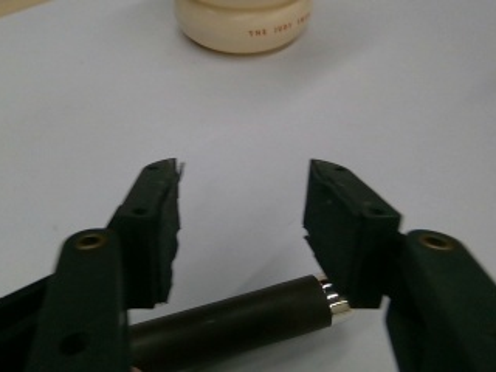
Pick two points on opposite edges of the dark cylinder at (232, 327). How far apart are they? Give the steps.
Real size ~ 1.7 cm
Opposite edges: (225, 300), (240, 352)
Apparent size = sqrt((240 - 225)**2 + (352 - 300)**2) = 54 px
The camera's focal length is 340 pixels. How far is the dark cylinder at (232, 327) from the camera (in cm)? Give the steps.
Distance from the camera = focal length * real size / apparent size = 340 * 1.7 / 54 = 10.7 cm
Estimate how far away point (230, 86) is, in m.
0.22
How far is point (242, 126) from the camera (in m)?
0.19
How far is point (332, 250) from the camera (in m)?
0.09
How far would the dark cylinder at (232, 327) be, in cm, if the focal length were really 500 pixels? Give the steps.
Distance from the camera = focal length * real size / apparent size = 500 * 1.7 / 54 = 15.7 cm
